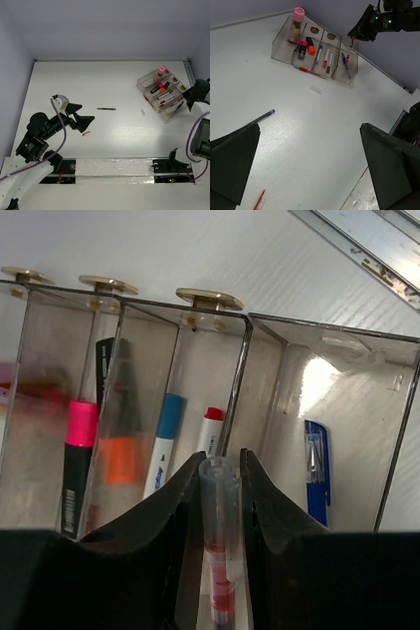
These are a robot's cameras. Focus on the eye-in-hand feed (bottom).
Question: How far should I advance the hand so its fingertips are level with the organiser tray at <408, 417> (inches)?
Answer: 2.2

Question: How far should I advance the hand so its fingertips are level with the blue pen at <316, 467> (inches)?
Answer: 1.7

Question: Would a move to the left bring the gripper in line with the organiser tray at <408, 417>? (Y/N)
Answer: N

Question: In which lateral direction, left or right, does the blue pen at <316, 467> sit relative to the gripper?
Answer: right

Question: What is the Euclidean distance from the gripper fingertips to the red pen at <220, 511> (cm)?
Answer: 2.8

